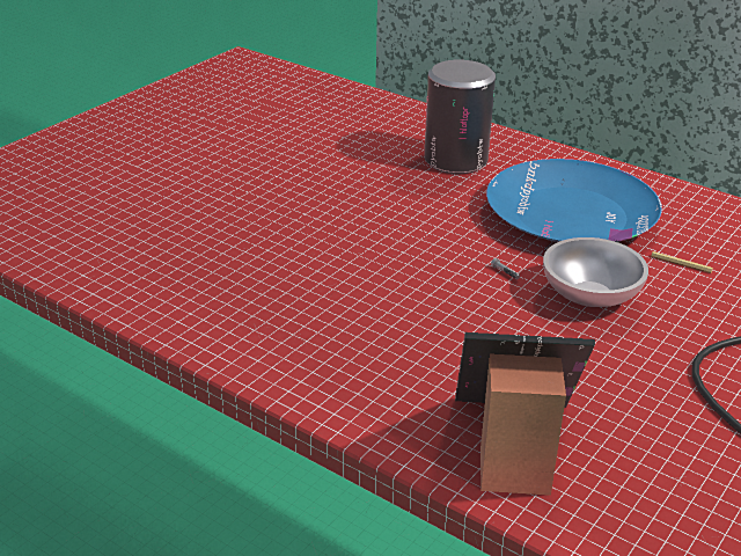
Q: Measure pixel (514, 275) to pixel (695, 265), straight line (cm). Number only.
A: 18
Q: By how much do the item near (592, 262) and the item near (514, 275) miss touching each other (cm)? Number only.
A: 3
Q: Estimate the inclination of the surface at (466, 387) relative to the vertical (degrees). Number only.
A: 32
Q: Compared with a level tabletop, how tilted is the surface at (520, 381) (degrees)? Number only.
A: 0
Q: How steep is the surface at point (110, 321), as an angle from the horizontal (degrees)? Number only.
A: 1
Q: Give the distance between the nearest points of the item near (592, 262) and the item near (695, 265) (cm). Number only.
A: 6
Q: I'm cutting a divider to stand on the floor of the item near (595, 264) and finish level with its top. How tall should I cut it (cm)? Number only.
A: 3
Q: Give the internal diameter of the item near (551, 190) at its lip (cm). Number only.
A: 18
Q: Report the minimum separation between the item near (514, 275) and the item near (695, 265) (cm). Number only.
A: 14
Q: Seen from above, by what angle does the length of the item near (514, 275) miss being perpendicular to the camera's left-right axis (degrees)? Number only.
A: 39
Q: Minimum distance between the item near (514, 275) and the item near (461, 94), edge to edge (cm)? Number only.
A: 19
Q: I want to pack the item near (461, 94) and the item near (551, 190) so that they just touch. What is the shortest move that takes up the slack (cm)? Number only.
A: 4
